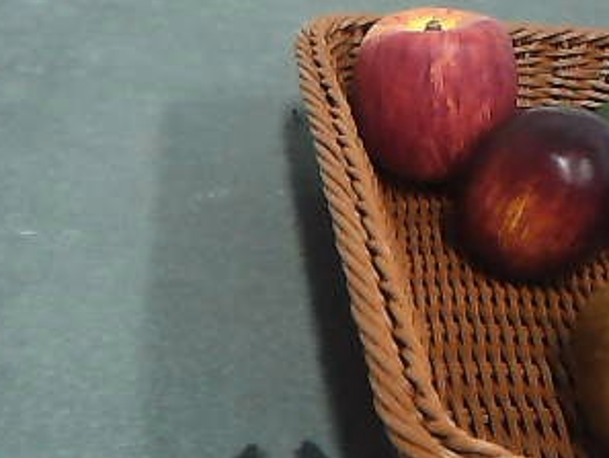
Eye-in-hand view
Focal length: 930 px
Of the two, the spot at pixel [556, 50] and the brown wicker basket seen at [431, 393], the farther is the spot at pixel [556, 50].
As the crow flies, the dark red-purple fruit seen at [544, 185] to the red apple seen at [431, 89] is 0.066 m.
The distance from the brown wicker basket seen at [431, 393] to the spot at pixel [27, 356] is 0.145 m.
